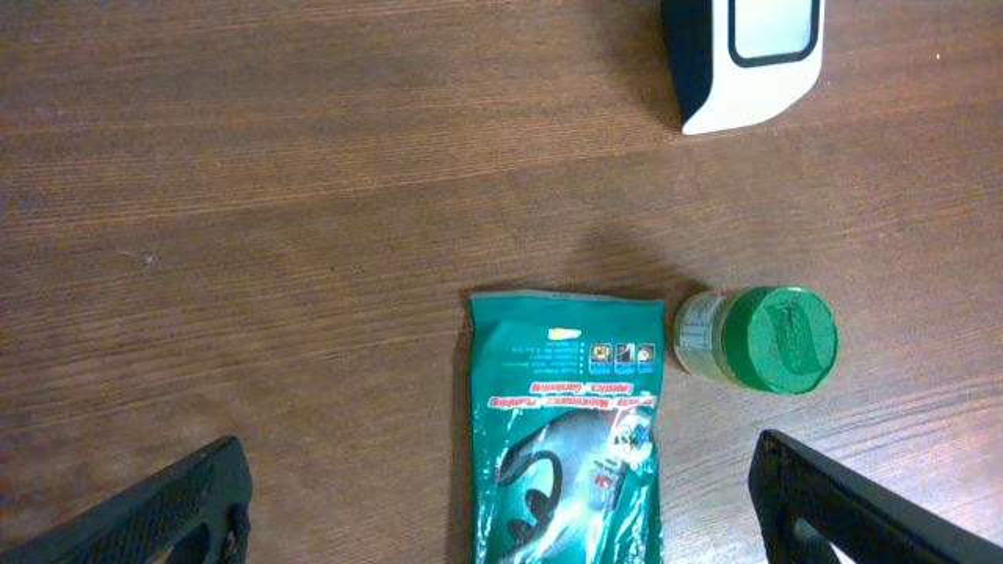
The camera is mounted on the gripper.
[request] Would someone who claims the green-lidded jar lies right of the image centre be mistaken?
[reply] No
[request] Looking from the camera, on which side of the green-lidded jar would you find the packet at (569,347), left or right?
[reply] Left
